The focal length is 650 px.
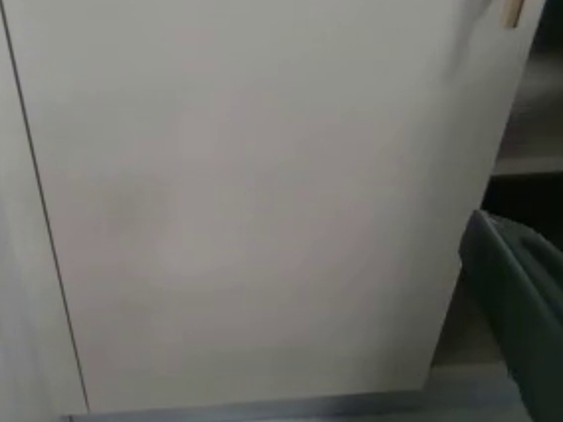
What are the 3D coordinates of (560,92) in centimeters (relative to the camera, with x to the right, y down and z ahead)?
(28.6, -12.2, 73.9)

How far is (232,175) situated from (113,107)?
11.9cm

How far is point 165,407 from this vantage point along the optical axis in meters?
0.724

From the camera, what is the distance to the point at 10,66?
0.457 m

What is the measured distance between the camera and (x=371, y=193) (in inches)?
23.70

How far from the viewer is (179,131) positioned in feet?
1.714

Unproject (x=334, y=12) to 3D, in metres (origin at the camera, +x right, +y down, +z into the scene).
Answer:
(0.036, -0.144, 0.496)

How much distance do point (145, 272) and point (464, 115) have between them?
31.1 cm

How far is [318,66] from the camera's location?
20.41 inches

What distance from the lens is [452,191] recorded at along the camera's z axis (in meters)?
0.620

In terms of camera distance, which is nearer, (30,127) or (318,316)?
(30,127)

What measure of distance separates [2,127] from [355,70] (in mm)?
278

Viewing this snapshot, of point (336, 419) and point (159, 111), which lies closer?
point (159, 111)

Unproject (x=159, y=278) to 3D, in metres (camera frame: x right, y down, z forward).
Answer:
(-0.118, 0.065, 0.610)

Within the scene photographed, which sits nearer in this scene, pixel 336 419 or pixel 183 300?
pixel 183 300

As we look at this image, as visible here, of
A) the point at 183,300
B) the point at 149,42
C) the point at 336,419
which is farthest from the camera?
the point at 336,419

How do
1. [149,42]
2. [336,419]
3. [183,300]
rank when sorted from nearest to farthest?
[149,42], [183,300], [336,419]

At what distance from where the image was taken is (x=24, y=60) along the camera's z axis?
45.8 centimetres

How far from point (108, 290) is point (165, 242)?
0.079 meters

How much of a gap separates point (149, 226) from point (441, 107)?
10.44 inches

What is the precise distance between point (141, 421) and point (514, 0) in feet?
2.007

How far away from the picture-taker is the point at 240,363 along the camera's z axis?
2.321ft

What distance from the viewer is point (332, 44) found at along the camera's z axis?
0.510 metres
